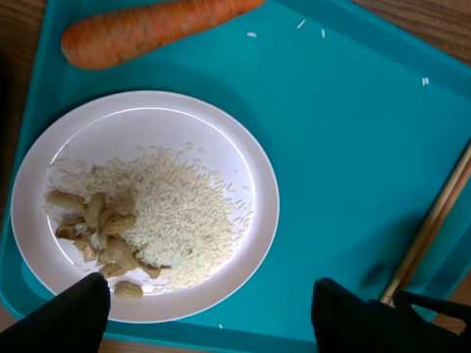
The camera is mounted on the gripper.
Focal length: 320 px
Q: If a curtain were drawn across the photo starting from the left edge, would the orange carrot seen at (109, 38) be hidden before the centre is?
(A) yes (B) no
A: (A)
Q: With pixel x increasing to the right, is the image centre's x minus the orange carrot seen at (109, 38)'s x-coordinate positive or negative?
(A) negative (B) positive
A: (B)
